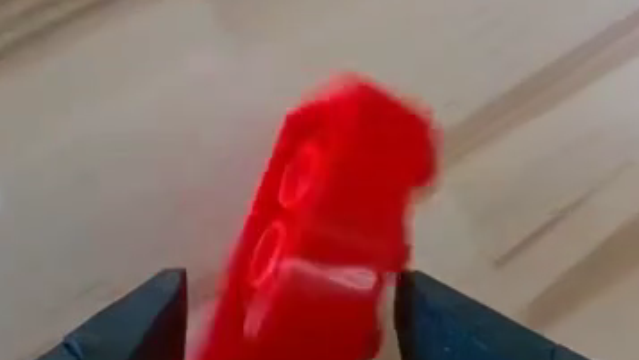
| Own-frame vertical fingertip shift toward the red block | up |
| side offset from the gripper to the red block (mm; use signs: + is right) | 2 |
